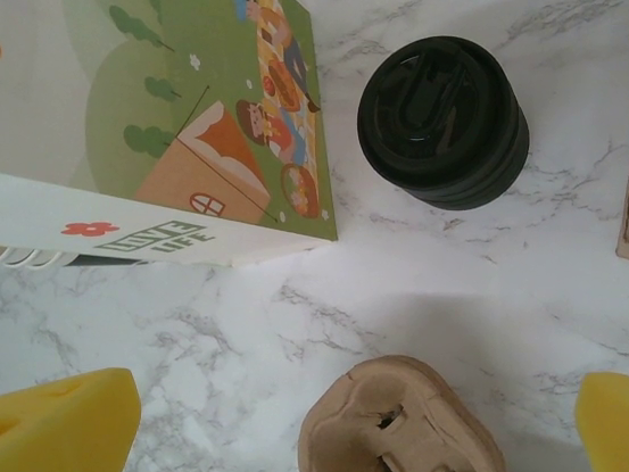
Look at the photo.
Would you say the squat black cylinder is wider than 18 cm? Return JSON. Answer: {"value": false}
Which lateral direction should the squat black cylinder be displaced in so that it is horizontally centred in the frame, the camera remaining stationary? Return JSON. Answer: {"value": "left"}
